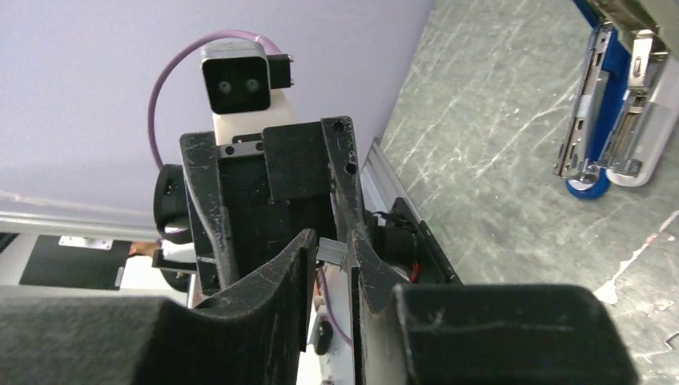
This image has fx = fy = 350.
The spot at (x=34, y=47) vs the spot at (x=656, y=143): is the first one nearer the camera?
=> No.
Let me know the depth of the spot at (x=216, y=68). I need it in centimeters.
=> ~21.9 centimetres.
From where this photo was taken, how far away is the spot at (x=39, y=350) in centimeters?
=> ~3.1 centimetres.
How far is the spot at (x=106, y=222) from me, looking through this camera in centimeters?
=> ~72.4 centimetres.
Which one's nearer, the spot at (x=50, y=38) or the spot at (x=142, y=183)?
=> The spot at (x=50, y=38).
